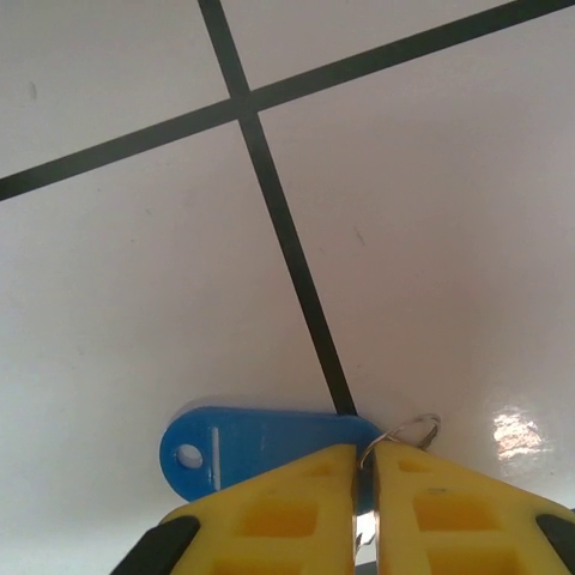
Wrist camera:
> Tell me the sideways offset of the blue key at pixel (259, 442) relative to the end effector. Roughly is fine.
left by 2 centimetres
